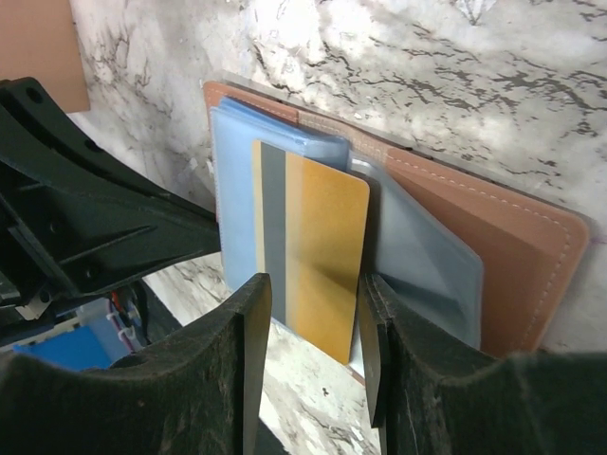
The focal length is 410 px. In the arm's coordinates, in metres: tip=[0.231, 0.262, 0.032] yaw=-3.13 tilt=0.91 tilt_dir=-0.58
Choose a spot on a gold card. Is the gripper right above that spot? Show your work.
Gold card: at (319, 237)
Going straight down, the gripper lands at: (337, 270)
Error right in the image ≈ -0.008 m
Error up in the image ≈ 0.011 m
Image right, in the arm's axes = (cos(yaw), sin(yaw)) = (cos(-3.13), sin(-3.13)) = (-1.000, -0.012)
Image up, in the arm's axes = (-sin(yaw), cos(yaw)) = (0.012, -1.000)
Move = error right * image right + error up * image up = -0.008 * (-1.000, -0.012) + 0.011 * (0.012, -1.000) = (0.008, -0.011) m
New position = tip + move = (0.231, 0.262) + (0.008, -0.011) = (0.239, 0.251) m
Distance to move = sqrt(0.008^2 + (-0.011)^2) = 0.014 m
Lined up (within 0.02 m)? 0.014 < 0.02, so yes
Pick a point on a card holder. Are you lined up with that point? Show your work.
Card holder: at (518, 256)
Going straight down, the gripper lands at: (337, 270)
Error right in the image ≈ 0.060 m
Error up in the image ≈ 0.025 m
Image right, in the arm's axes = (cos(yaw), sin(yaw)) = (cos(-3.13), sin(-3.13)) = (-1.000, -0.012)
Image up, in the arm's axes = (-sin(yaw), cos(yaw)) = (0.012, -1.000)
Move = error right * image right + error up * image up = 0.060 * (-1.000, -0.012) + 0.025 * (0.012, -1.000) = (-0.060, -0.026) m
New position = tip + move = (0.231, 0.262) + (-0.060, -0.026) = (0.171, 0.236) m
Distance to move = sqrt((-0.060)^2 + (-0.026)^2) = 0.065 m
Lined up (within 0.02 m)? 0.065 >= 0.02, so no
